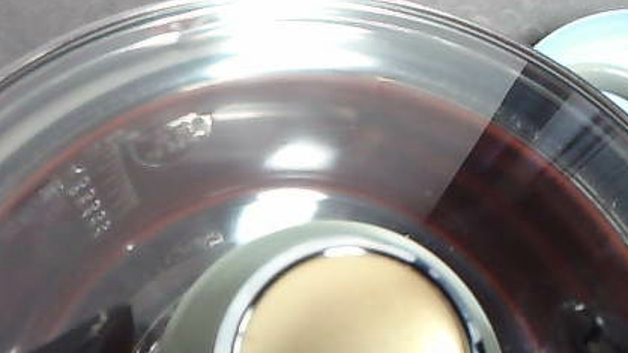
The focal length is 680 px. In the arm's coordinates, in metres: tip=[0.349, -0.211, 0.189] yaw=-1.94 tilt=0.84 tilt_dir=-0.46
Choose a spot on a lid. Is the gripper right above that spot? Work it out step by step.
Lid: pixel (187, 132)
Where the gripper would land: (346, 323)
Error right in the picture ~ -0.042 m
Error up in the picture ~ 0.070 m
Picture right, in the arm's axes = (cos(yaw), sin(yaw)) = (cos(-1.94), sin(-1.94)) = (-0.361, -0.933)
Picture up, in the arm's axes = (-sin(yaw), cos(yaw)) = (0.933, -0.361)
Move = error right * picture right + error up * picture up = -0.042 * (-0.361, -0.933) + 0.070 * (0.933, -0.361) = (0.080, 0.014) m
Goal = tip + move = (0.349, -0.211) + (0.080, 0.014) = (0.429, -0.197) m
Length of the move = sqrt(0.080**2 + 0.014**2) = 0.081 m
Lined up (within 0.02 m)? 0.081 >= 0.02, so no
